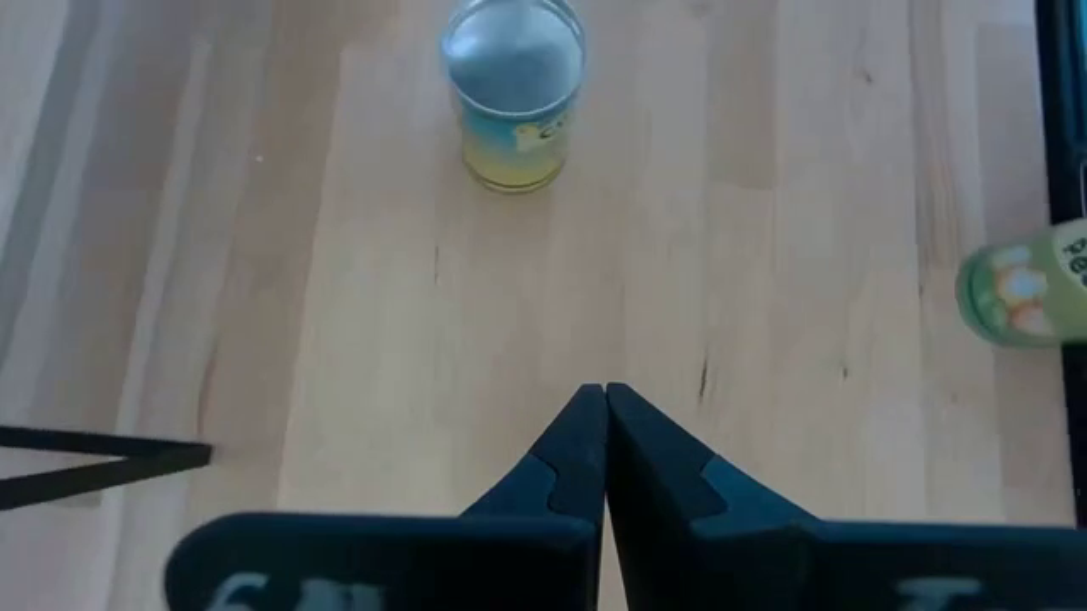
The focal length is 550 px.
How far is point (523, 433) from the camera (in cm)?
31.9
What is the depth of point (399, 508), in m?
0.308
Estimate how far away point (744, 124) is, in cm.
35.8
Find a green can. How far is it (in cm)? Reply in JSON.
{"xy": [1021, 289], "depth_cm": 30.5}
